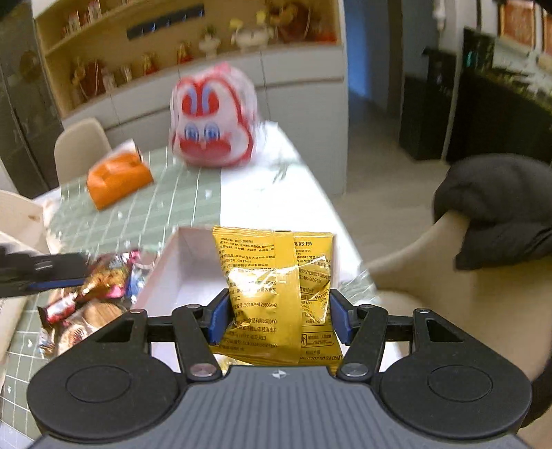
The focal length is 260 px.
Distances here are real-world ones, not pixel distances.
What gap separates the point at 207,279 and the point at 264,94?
3.840 feet

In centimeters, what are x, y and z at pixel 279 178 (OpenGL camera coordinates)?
(0.0, 10.0, -46.9)

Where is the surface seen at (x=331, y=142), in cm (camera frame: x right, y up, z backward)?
(29.8, 52.4, -141.1)

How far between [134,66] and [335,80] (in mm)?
1205

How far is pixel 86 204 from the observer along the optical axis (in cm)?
52.3

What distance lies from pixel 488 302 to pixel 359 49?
3319 mm

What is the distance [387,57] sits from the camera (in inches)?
91.08

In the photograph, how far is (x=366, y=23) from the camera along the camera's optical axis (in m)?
2.24

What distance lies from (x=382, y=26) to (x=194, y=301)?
10.839 feet

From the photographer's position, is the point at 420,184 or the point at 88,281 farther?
the point at 420,184

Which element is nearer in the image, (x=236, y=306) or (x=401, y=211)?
(x=236, y=306)

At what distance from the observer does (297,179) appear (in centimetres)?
45.4

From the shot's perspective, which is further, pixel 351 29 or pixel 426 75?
pixel 351 29

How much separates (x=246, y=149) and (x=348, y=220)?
1.16 metres

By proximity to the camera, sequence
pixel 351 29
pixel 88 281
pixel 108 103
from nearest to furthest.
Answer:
pixel 88 281, pixel 108 103, pixel 351 29

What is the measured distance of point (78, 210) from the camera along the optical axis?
0.51m

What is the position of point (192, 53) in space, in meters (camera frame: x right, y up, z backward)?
(-0.514, 1.052, -1.175)

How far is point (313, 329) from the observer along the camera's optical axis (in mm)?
114

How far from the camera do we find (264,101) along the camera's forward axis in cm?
122.3

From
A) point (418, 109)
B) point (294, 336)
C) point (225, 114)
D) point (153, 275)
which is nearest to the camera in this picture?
point (294, 336)

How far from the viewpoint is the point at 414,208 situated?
1546 mm

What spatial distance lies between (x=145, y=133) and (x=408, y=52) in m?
2.64

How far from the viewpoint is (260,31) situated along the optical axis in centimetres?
107.3
